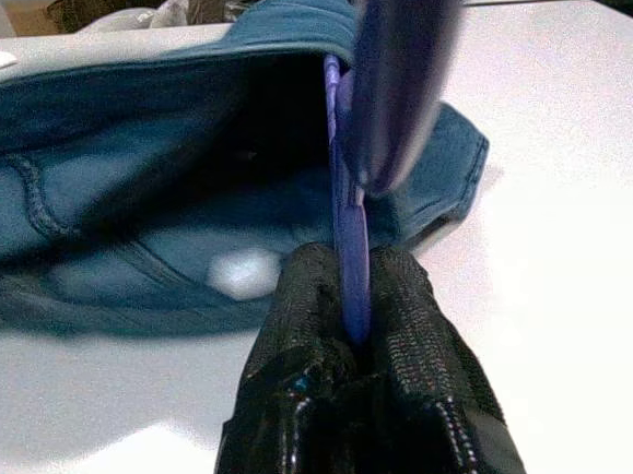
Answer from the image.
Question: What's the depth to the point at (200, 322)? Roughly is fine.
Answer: 20 cm

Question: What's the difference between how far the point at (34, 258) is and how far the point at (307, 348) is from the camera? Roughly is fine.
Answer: 14 cm

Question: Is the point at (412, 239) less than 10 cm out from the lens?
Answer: no

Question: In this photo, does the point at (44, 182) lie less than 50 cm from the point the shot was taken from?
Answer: yes

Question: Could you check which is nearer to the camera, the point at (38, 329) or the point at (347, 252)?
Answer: the point at (347, 252)

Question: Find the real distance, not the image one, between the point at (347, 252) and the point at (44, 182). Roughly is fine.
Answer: 18 cm

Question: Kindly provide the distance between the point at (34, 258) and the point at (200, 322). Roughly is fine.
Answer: 8 cm

